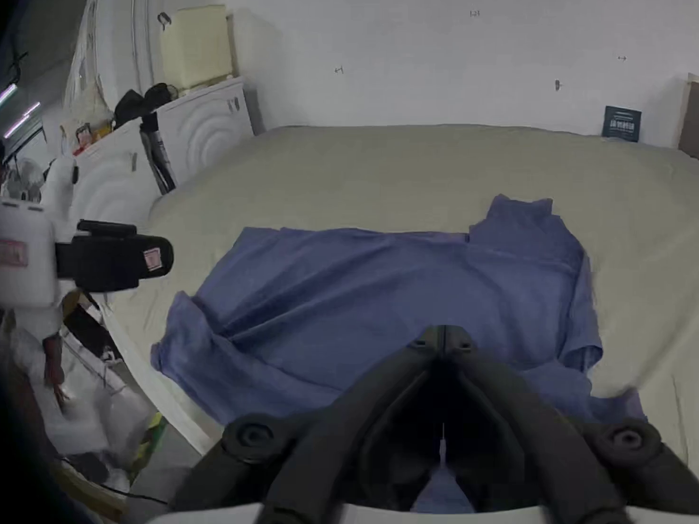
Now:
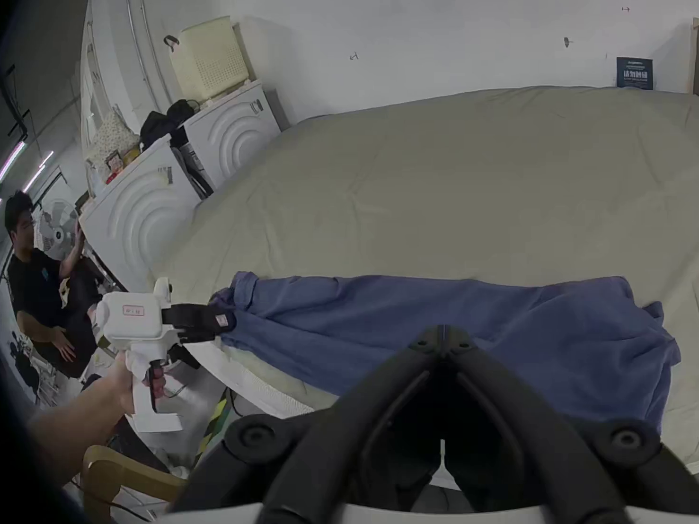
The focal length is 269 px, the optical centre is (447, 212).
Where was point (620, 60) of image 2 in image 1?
[608, 109]
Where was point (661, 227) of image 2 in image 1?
[642, 298]
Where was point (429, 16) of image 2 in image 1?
[422, 39]
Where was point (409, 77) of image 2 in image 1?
[391, 100]
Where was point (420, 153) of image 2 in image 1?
[387, 185]
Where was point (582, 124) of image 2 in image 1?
[564, 173]
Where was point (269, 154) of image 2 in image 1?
[235, 158]
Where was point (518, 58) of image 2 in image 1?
[505, 95]
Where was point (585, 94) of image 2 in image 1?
[569, 141]
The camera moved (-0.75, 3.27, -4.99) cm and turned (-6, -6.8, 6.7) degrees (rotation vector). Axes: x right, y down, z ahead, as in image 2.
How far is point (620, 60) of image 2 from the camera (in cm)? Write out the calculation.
Match in image 1: (608, 109)
Lens distortion: too large to triangulate
Depth ≈ 86.6 cm
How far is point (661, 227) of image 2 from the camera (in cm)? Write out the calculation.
Match in image 1: (642, 298)
Lens distortion: too large to triangulate
Depth ≈ 32.5 cm
